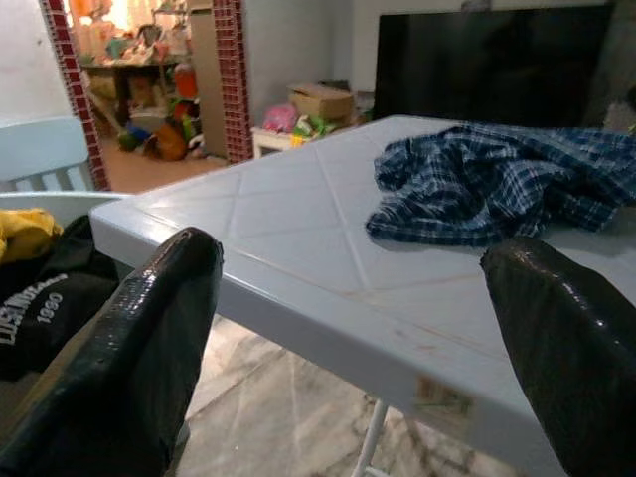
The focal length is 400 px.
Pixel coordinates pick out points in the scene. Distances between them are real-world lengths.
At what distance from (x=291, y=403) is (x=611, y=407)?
1168mm

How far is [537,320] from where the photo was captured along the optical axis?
0.08 metres

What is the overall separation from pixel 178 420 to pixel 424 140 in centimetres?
49.5

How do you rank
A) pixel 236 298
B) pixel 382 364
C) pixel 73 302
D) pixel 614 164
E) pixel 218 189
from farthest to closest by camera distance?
1. pixel 73 302
2. pixel 218 189
3. pixel 614 164
4. pixel 236 298
5. pixel 382 364

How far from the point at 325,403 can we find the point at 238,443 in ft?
0.84

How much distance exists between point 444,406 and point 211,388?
3.587ft

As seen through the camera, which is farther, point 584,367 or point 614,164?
point 614,164

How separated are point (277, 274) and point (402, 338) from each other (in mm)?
107

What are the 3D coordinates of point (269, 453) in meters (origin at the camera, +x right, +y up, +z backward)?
(-0.115, -0.545, -0.998)

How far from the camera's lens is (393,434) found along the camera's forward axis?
1.04 m

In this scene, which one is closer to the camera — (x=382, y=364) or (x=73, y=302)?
(x=382, y=364)

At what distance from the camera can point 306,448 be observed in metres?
1.01

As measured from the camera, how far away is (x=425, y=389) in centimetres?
23.3

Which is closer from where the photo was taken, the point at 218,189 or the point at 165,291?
the point at 165,291

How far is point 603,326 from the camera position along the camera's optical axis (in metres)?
0.06

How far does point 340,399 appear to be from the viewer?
1146 millimetres

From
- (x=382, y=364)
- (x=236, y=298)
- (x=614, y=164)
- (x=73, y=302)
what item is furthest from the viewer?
(x=73, y=302)

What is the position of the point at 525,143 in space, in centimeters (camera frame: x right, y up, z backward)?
(22.1, 9.5, -42.6)

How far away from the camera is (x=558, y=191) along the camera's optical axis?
15.07 inches

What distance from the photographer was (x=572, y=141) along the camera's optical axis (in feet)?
1.44

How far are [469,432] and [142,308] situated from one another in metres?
0.22

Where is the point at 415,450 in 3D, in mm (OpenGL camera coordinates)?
(247, -538, -997)

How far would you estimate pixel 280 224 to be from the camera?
1.287ft
